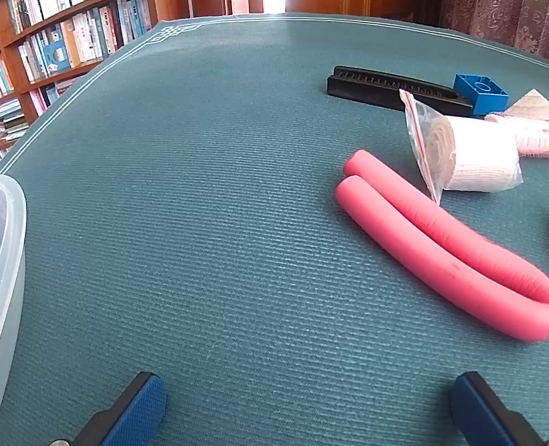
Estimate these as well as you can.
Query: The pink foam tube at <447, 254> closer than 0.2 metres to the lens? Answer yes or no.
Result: Yes.
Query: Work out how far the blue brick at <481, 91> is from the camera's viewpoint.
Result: 0.203 metres.
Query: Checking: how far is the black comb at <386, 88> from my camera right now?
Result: 0.211 metres.
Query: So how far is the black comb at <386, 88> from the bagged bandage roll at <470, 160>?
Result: 0.100 metres.
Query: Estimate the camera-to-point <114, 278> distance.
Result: 0.140 metres.
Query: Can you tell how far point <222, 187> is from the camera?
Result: 0.173 metres.
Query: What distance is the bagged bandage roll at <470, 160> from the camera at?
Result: 0.134 metres.
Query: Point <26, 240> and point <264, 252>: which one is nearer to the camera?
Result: Point <264, 252>.
